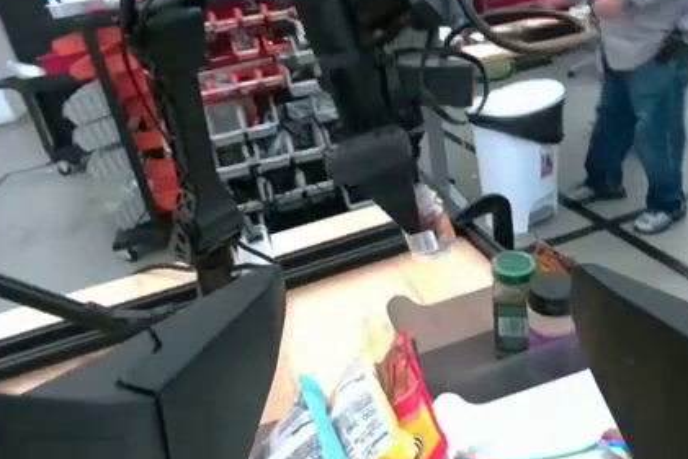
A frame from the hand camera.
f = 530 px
Up or down from the gripper's aim in the wrist cam: how far to the spice jar at [548, 299]?
Down: 0.197 meters
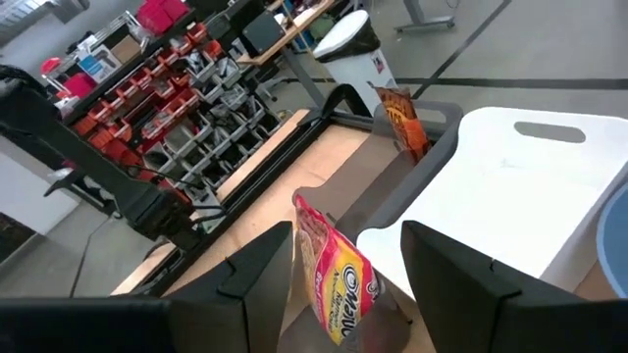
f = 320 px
Up or down from the gripper's aim in the wrist cam: how far to the ramen packet at [340, 279]?
Down: 0.114 meters
